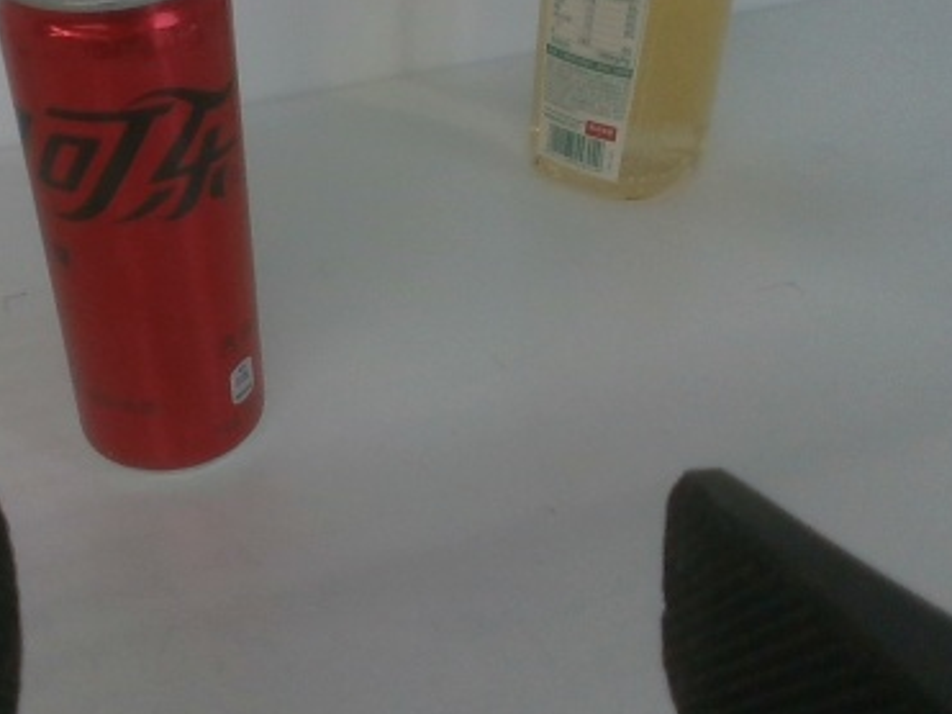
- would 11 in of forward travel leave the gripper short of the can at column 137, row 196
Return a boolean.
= False
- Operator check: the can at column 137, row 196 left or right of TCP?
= left
